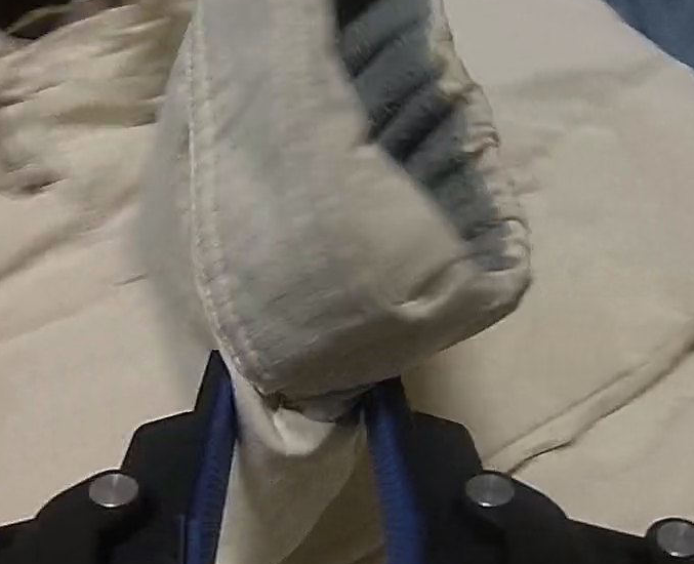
Measured from the camera, the closer of the point at <657, 393> and the point at <147, 478> is the point at <147, 478>.
The z-distance from the camera to the point at <495, 54> is 31.2 cm.
Between the point at <435, 465> and the point at <72, 249>, the one that comes first in depth is the point at <435, 465>.
Looking through the camera, the point at <580, 446> is about 21.1 cm away.
The image puts the point at <335, 132> at a depth of 9.3 cm.
